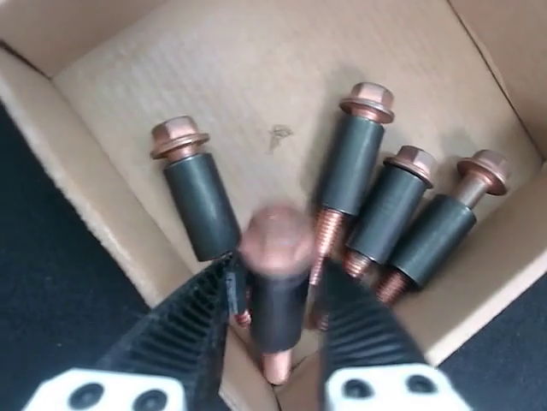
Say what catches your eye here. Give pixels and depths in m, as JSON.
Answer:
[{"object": "sleeved bolt", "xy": [280, 312], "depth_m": 0.124}, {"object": "cardboard box", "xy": [110, 78], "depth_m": 0.146}]

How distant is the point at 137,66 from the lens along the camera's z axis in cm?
14.8

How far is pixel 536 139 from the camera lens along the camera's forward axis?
0.555 ft

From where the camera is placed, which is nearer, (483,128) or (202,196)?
(202,196)

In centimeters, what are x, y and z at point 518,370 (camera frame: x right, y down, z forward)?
(11.3, 7.7, 17.6)

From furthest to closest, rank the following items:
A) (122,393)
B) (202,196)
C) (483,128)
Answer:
(483,128) > (202,196) > (122,393)

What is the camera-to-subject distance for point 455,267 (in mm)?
152

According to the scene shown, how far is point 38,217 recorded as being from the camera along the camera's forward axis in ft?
0.489

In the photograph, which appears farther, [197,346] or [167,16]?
[167,16]

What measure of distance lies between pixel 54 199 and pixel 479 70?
18.3cm

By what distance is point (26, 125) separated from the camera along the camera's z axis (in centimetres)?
10.2

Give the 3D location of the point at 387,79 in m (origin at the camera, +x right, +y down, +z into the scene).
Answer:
(0.049, -0.050, 0.163)

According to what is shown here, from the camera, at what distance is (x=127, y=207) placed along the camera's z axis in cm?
13.2

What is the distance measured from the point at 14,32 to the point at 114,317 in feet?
0.340

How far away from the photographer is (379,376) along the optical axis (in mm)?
79

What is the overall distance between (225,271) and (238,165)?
0.049m

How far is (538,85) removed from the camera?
15.4 centimetres

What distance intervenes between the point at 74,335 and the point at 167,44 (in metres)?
0.117
